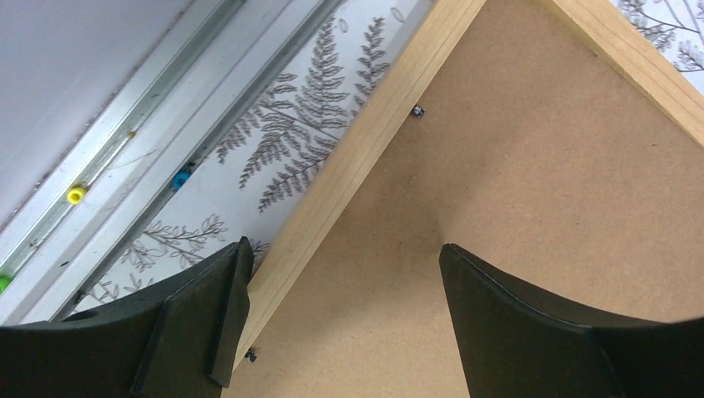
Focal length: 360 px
Input: What's the depth of pixel <290, 268> in this frame, in millimeters? Leave out the unit.
Output: 145
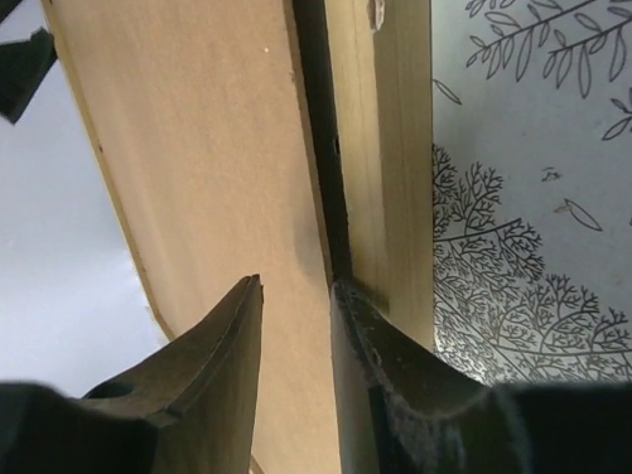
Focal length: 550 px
Input: What's the depth of pixel <497, 132> in this frame, in millimeters? Leave out the unit.
Output: 107
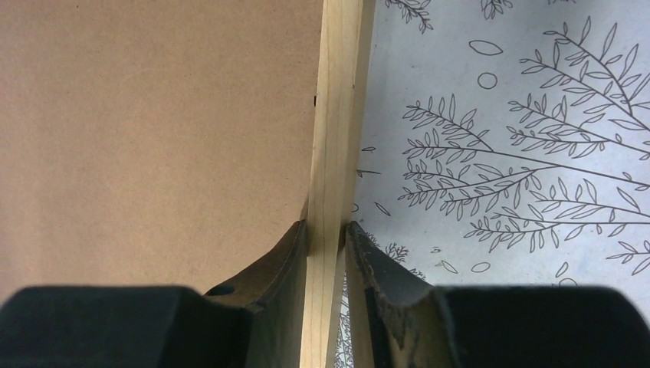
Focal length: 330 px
Input: What's the depth of pixel <79, 164> in this frame, in millimeters? Leave out the unit.
Output: 199
